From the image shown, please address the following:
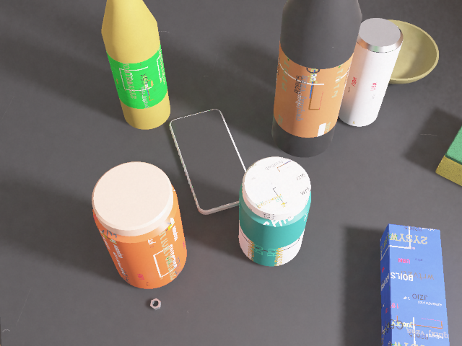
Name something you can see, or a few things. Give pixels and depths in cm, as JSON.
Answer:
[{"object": "phone", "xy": [208, 160], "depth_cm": 63.6}]

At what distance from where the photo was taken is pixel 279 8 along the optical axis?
79.8cm

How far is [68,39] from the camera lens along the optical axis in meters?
0.765

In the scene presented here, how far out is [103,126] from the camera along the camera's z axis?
2.218 feet

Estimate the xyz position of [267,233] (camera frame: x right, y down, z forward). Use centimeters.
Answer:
(3.4, 5.7, 50.1)

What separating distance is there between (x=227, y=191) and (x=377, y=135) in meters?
0.204

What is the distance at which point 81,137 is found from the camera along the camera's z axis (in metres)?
0.667

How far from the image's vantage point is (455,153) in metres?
0.600

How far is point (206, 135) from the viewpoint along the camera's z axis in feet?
2.154

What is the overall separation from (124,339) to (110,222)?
0.145 metres

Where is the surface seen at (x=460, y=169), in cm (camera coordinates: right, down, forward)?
(25.9, -0.4, 60.2)

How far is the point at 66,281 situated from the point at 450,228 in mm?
421

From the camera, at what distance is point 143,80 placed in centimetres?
60.1

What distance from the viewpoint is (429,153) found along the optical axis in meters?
0.649

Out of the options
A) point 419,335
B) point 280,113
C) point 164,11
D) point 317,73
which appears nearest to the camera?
point 419,335

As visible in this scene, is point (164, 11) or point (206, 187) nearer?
point (206, 187)

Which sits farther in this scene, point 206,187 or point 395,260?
point 206,187

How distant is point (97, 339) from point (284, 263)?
0.203 metres
